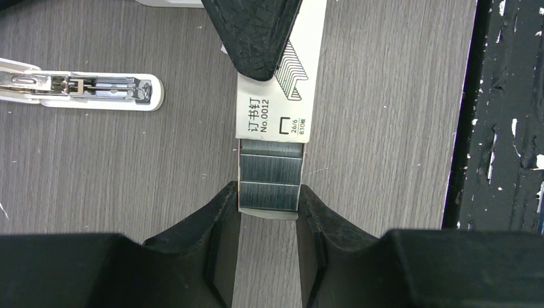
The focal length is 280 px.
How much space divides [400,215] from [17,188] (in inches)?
12.82

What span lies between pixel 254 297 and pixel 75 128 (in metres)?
0.21

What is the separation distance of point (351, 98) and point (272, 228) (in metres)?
0.12

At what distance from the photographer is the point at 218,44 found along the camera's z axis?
0.751ft

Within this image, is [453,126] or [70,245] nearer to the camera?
[70,245]

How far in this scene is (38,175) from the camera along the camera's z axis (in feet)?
0.79

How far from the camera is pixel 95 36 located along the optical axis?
0.771ft

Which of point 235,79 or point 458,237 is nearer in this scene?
point 458,237

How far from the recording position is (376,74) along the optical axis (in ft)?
0.73

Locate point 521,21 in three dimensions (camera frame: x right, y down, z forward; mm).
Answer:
(190, -100, 212)

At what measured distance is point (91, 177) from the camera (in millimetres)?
239

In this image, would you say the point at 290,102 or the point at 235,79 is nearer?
the point at 290,102

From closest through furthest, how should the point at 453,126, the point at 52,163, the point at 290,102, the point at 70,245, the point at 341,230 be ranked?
the point at 70,245 → the point at 341,230 → the point at 290,102 → the point at 453,126 → the point at 52,163

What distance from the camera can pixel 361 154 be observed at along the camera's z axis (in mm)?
224

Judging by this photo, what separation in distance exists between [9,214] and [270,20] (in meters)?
0.29

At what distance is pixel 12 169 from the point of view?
24.3 centimetres

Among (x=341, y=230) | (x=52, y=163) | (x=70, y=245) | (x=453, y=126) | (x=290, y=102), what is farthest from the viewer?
(x=52, y=163)

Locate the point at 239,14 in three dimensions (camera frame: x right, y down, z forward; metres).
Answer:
(-0.010, -0.043, 0.086)

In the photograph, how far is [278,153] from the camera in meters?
0.12

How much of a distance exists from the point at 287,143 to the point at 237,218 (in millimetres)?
48

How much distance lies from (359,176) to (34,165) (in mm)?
276

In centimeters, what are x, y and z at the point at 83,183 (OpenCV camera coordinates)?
(-16.1, 2.5, 23.9)

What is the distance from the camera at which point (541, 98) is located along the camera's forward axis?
0.21m
